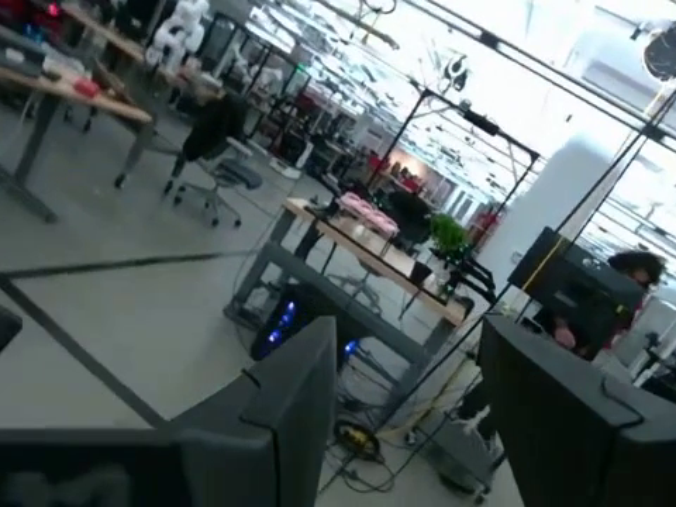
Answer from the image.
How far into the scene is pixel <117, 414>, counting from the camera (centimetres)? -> 176.9
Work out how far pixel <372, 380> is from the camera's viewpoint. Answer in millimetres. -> 2768
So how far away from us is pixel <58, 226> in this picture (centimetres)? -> 270.1
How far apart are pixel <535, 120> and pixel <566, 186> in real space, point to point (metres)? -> 0.809
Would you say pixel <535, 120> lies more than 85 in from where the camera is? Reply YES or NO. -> YES
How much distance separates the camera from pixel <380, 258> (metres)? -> 2.577
